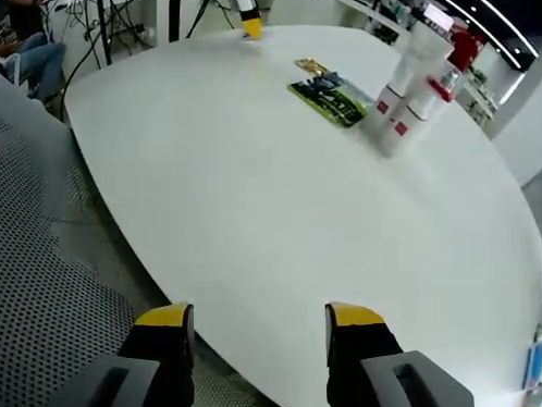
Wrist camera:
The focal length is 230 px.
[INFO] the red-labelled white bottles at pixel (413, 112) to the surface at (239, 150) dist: 0.22 metres
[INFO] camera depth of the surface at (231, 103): 0.27 metres
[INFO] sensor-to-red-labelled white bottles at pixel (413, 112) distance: 0.23 metres
